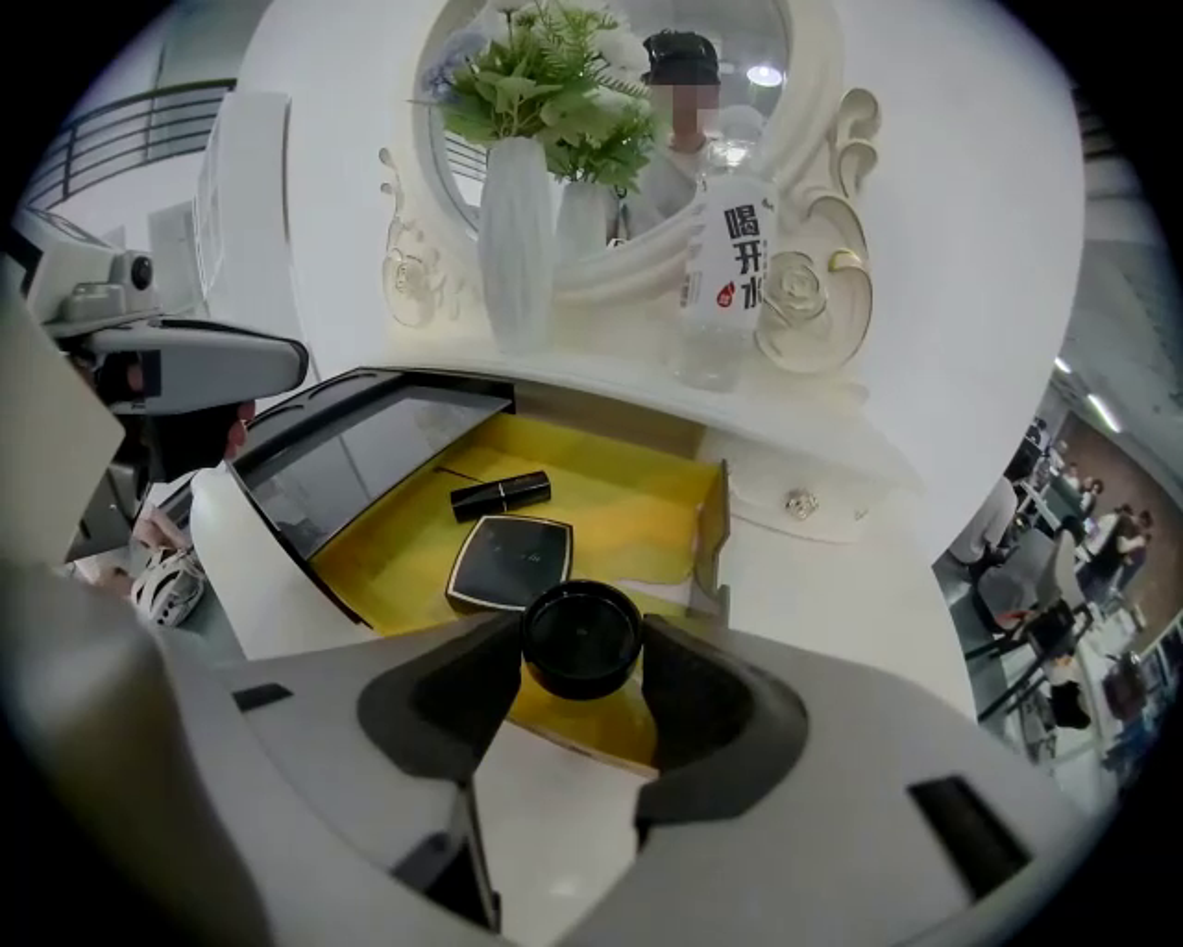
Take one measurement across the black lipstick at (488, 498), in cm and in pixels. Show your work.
True span ≈ 7.3 cm
Edges: (453, 507), (550, 483)
Span in the image = sqrt((550 - 453)^2 + (507 - 483)^2) = 100 px
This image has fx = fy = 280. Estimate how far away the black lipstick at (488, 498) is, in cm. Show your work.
Distance from the camera = focal length * true span / span in the image = 280 * 7.3 / 100 = 20.4 cm
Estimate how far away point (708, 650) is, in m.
0.066
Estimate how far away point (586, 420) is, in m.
0.238
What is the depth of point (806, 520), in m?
0.191
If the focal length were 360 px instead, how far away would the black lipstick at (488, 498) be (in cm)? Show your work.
Distance from the camera = focal length * true span / span in the image = 360 * 7.3 / 100 = 26.3 cm
